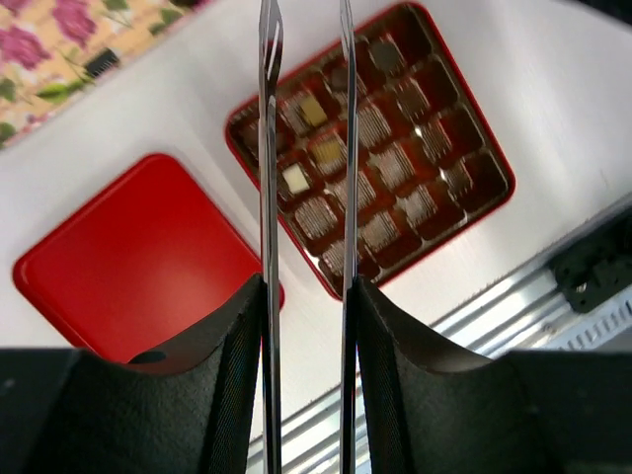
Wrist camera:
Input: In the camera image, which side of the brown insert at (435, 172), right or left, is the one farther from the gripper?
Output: right
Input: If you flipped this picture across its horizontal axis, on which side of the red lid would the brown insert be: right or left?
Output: right
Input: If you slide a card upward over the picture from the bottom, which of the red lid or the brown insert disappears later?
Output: the brown insert
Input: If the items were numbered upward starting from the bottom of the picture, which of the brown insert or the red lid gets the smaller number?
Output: the red lid
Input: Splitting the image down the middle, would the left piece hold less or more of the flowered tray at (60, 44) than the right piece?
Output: more
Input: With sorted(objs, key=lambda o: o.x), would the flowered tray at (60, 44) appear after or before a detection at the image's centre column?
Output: before
